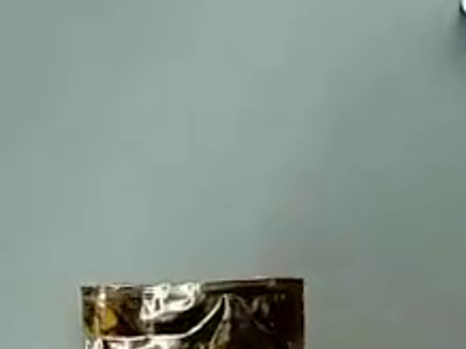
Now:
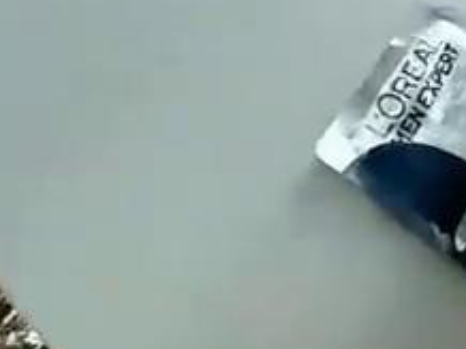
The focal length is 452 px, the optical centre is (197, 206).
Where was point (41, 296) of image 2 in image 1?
[217, 172]
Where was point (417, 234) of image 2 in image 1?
out of view
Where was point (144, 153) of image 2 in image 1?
[301, 6]
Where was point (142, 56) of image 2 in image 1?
out of view
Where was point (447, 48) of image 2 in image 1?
out of view
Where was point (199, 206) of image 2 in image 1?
[373, 58]
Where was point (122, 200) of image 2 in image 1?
[291, 54]
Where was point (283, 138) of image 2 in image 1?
out of view
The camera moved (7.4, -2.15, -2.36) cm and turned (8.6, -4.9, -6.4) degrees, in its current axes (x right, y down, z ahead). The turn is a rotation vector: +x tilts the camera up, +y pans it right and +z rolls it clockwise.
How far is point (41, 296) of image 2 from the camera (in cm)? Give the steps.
Same point in image 1: (217, 172)
Lens distortion: too large to triangulate
Depth ≈ 15.6 cm
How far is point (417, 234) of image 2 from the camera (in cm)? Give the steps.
Same point in image 1: out of view, so can't triangulate
Depth ≈ 15.1 cm
